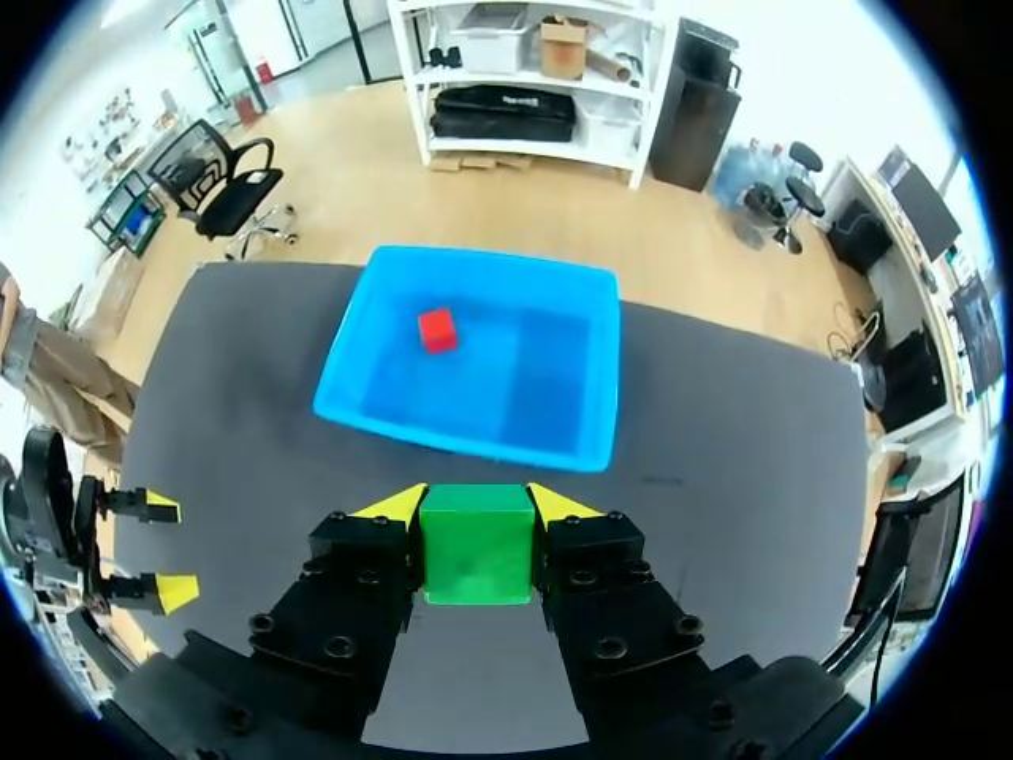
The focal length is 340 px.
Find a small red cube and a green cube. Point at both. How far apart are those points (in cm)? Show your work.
Small red cube: at (437, 330), depth: about 30.3 cm
Green cube: at (475, 547), depth: about 8.7 cm
Offset in the image plane: about 9.7 cm
Depth offset = 30.3 - 8.7 = 21.6 cm
Straight-line distance = sqrt(offset in the image plane^2 + depth offset^2) = sqrt(9.7^2 + 21.6^2) = 23.7 cm
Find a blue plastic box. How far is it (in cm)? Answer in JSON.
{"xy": [459, 440], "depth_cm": 22.5}
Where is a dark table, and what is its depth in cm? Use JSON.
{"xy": [713, 475], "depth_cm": 26.4}
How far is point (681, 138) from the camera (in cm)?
116.1
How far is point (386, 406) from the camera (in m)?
0.310
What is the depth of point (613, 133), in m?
1.192
